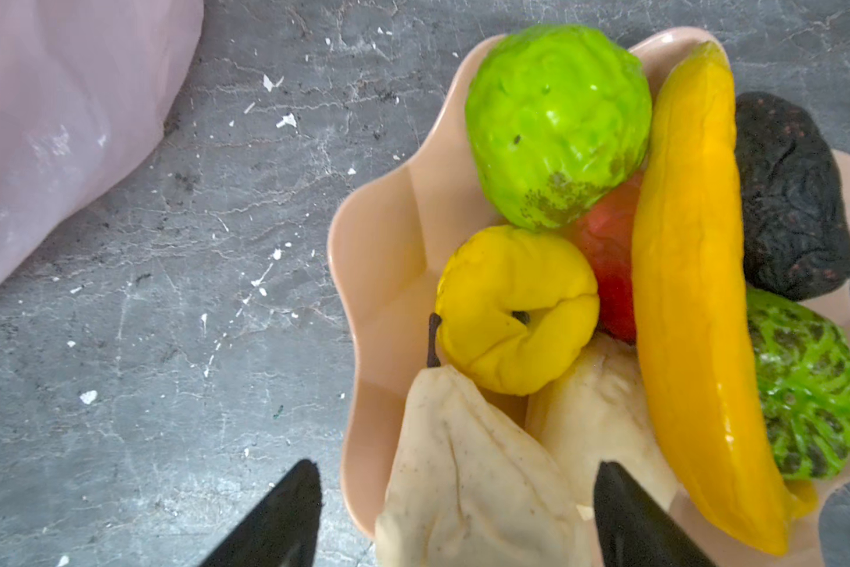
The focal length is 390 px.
Pick the fruits as your reference: is the peach plate at pixel (373, 244) to the left or to the right in the frame? Answer in JSON. Answer: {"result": "left"}
Should the banana be slid right or left to be centred horizontally, assuming the camera doesn't move? Answer in JSON. Answer: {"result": "left"}
Robot gripper fingers open to 0.029 m: is one of the fruits narrow enough to fit between them? Answer in JSON. Answer: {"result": false}
